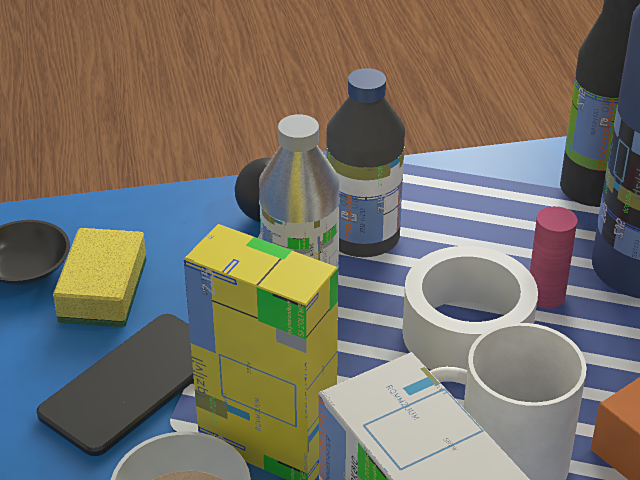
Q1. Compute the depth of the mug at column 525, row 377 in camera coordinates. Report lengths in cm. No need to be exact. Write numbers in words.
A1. Ninety-six centimetres

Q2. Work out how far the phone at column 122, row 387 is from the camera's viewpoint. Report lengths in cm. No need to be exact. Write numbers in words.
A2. One hundred one centimetres

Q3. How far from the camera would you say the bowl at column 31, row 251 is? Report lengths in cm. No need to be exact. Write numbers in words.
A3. One hundred fourteen centimetres

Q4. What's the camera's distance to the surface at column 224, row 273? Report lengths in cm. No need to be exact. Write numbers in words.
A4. Eighty-six centimetres

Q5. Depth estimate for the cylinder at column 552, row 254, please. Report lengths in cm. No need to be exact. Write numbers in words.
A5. One hundred five centimetres

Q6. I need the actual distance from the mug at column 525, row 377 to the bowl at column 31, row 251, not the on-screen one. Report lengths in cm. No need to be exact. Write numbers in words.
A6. Forty-four centimetres

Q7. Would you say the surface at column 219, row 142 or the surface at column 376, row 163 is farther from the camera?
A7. The surface at column 219, row 142

